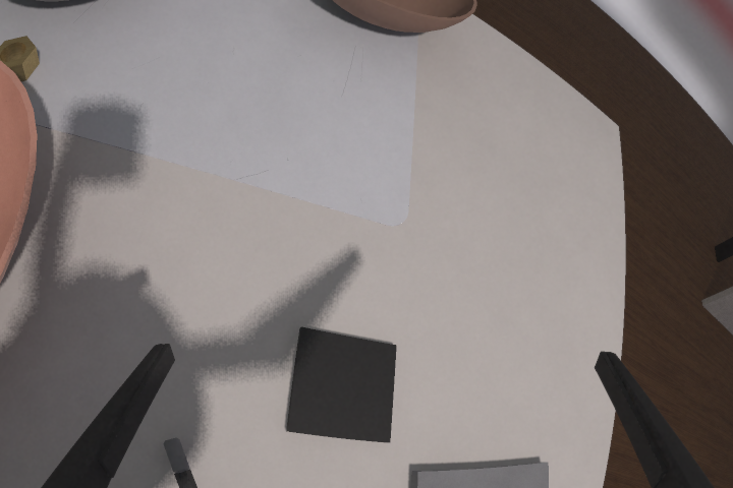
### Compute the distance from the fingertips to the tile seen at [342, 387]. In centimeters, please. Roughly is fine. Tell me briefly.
It's 9 cm.

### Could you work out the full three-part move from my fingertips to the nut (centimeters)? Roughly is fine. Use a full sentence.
Travel 22 cm to the left, 10 cm up and 12 cm forward.

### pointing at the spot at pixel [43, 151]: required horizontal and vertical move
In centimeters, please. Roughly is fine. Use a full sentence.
Move 17 cm to the left and 4 cm up to align with the spot at pixel [43, 151].

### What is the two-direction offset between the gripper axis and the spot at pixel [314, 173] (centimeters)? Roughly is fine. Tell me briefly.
Slide 4 cm to the left and 0 cm up.

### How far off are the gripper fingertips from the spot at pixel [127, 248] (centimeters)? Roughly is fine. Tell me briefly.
Around 14 cm, I'd say.

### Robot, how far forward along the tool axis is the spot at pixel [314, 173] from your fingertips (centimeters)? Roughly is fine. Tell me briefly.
Around 14 cm forward.

